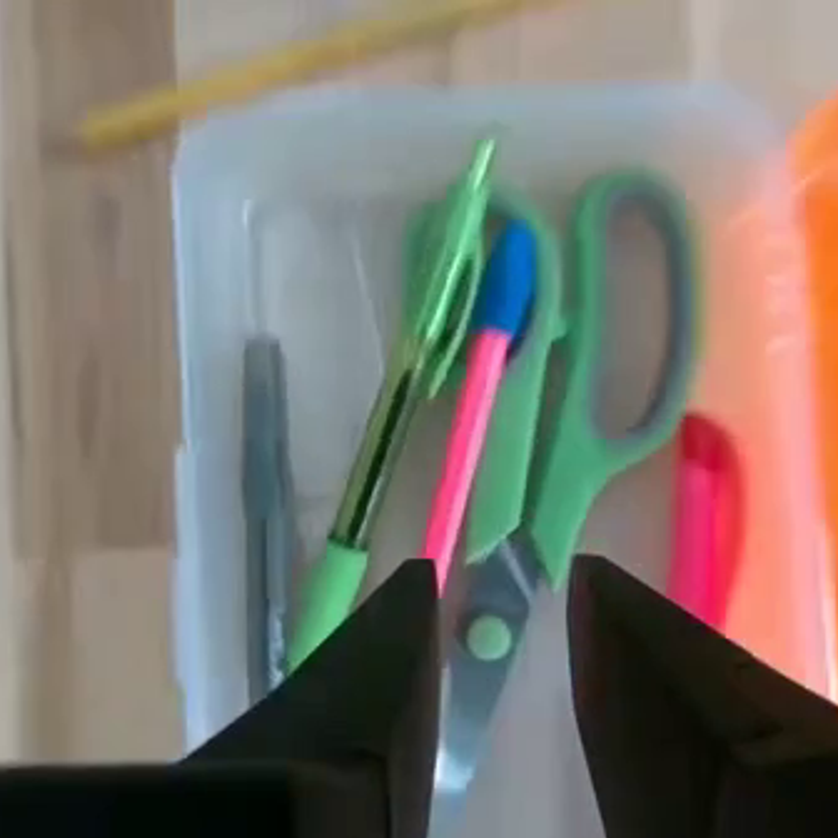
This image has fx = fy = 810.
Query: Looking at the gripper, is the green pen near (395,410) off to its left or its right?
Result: Horizontally, the green pen near (395,410) is offset from the gripper to the left.
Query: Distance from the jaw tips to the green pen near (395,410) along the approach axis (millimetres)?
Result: Projected onto the approach axis, the distance from the fingertips to the green pen near (395,410) comes to 81 millimetres.
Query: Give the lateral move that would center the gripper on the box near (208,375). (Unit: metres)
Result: Compared with the fingertips, the box near (208,375) sits off to the side by 0.06 metres to the left.
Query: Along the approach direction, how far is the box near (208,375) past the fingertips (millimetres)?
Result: The along-axis distance from the fingertips to the box near (208,375) works out to 97 millimetres.
